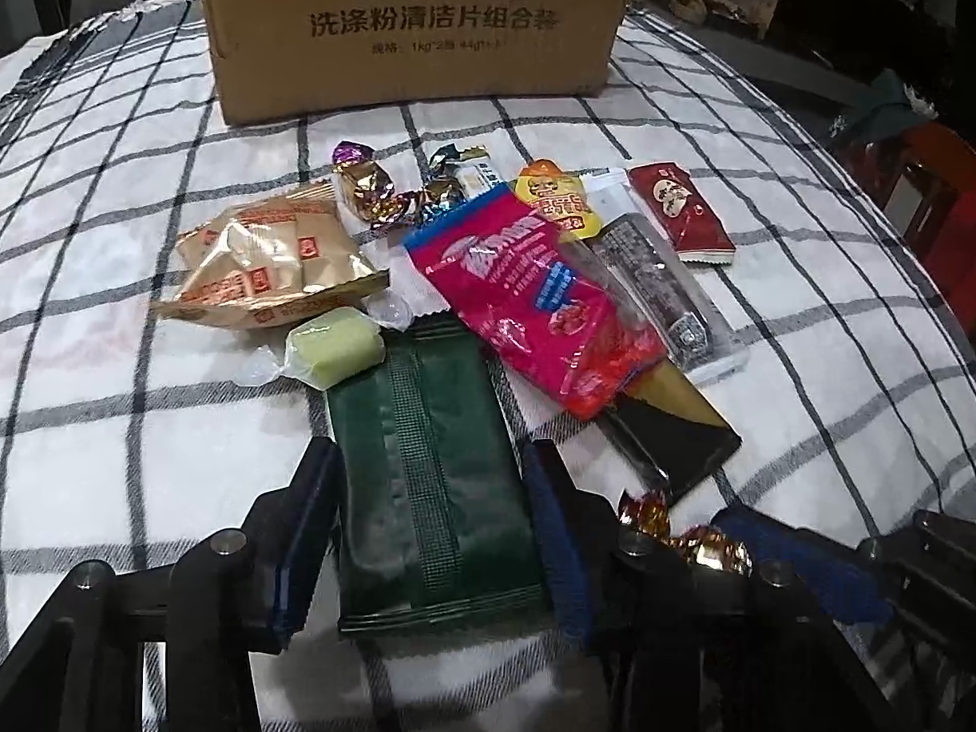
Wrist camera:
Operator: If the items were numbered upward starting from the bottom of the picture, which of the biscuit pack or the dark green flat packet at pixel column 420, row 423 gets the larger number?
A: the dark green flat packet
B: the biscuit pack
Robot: B
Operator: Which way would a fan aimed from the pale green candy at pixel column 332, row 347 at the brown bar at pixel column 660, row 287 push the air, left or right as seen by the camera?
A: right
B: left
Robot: A
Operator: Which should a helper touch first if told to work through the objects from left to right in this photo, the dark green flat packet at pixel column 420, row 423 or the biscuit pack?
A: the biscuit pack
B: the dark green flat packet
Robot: A
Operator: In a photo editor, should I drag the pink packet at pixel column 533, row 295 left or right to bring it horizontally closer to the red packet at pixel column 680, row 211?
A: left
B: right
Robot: B
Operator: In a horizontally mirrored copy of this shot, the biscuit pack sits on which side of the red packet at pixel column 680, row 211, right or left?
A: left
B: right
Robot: B
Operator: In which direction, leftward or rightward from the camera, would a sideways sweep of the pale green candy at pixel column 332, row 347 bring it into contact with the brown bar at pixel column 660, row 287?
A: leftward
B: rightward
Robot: B
